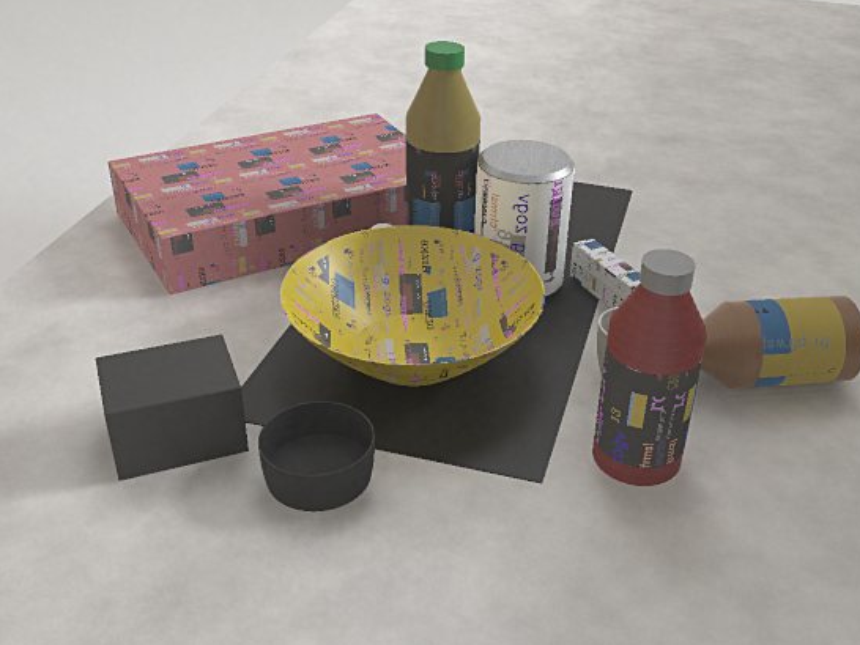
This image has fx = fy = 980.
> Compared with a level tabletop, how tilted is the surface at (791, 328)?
Approx. 36 degrees.
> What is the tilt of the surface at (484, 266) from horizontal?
Approx. 49 degrees.
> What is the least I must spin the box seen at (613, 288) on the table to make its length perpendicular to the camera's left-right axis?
Approx. 29 degrees.
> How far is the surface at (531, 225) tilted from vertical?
Approx. 0 degrees.
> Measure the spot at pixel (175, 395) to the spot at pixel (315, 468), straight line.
Approx. 0.09 m.
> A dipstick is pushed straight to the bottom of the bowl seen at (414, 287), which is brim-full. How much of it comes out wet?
Approx. 0.05 m.
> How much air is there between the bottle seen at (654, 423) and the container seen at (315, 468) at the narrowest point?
Approx. 0.14 m.
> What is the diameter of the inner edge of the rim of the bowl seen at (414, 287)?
Approx. 0.18 m.
